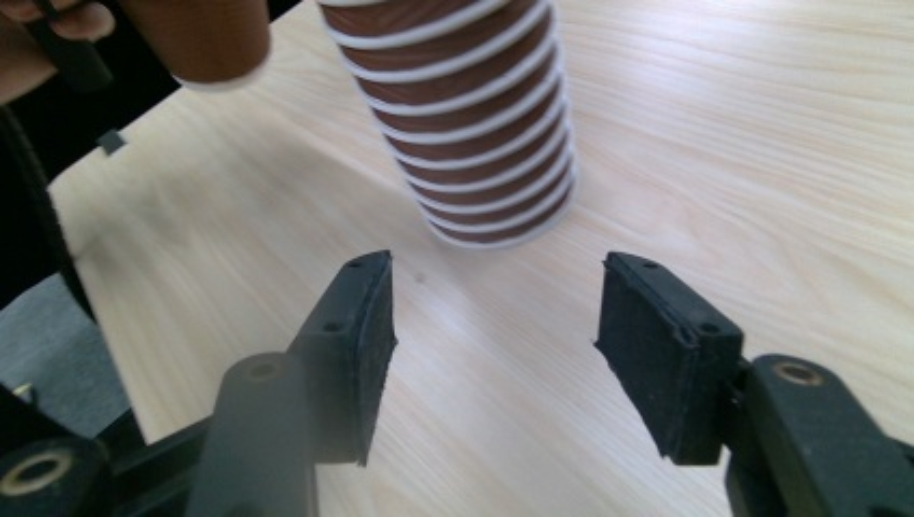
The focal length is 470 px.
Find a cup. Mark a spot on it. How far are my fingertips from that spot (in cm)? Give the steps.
Where the fingertips would meet: pixel (493, 285), depth ≈ 11.2 cm
Cup: pixel (451, 63), depth ≈ 15.7 cm
Forward = object depth - fingertip depth = 15.7 - 11.2 = 4.5 cm
Right of the fingertips ≈ -1.0 cm
Down from the fingertips ≈ -7.2 cm
Total distance = √(forward² + right² + down²) = √(4.5² + (-1.0)² + (-7.2)²) = 8.5 cm
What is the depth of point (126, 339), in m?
0.28
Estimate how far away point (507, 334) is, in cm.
20.9
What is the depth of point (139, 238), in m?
0.34
